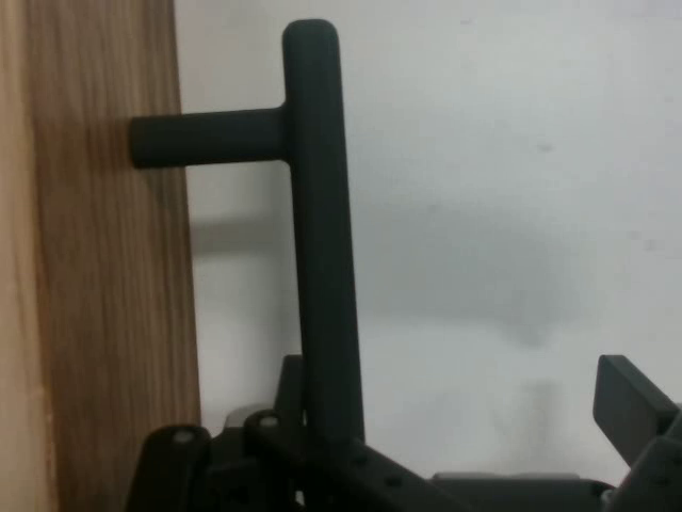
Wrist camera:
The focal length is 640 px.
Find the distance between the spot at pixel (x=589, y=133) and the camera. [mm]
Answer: 237 mm
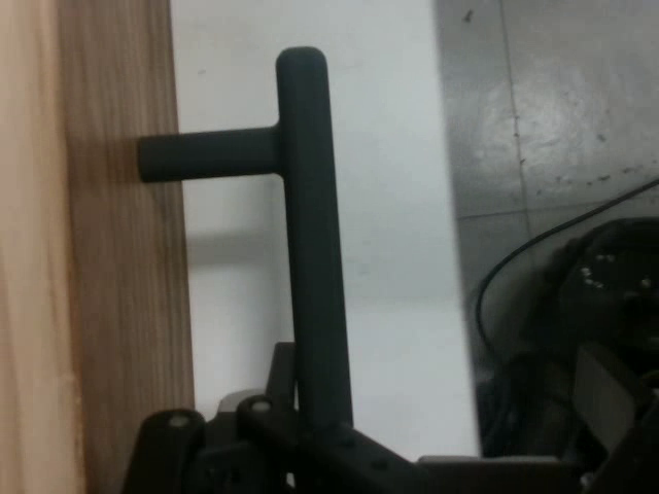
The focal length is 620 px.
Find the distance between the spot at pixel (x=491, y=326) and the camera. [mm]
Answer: 773 mm
